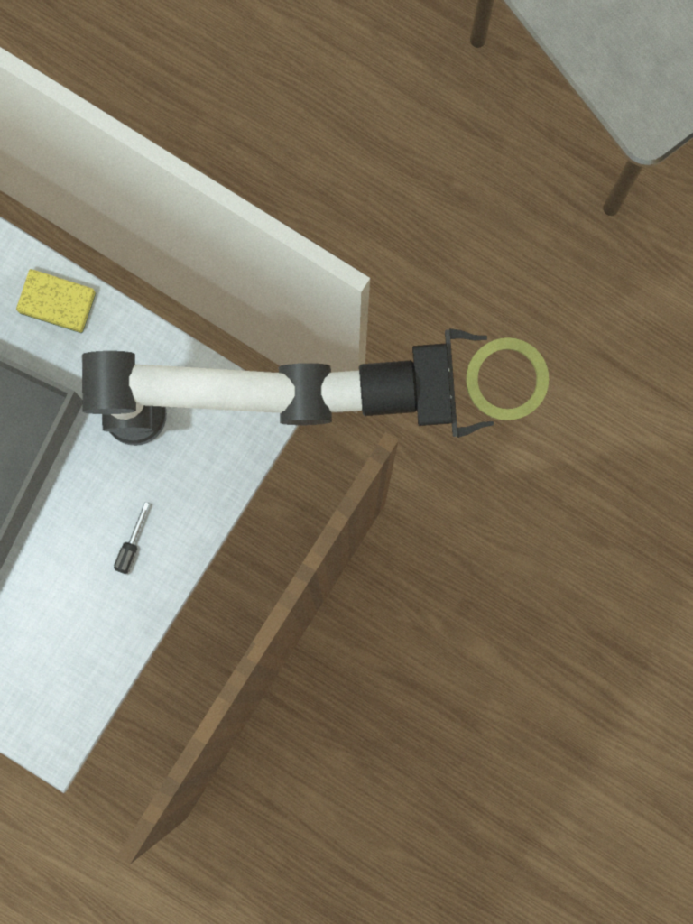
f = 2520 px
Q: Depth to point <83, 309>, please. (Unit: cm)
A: 346 centimetres.
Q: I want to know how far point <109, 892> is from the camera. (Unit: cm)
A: 431 centimetres.
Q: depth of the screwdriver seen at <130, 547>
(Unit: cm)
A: 344 centimetres.
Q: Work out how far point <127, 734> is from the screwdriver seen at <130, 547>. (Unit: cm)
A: 97 centimetres.
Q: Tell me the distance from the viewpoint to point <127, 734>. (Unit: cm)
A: 433 centimetres.
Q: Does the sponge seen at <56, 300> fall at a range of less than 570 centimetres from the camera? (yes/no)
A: Yes.
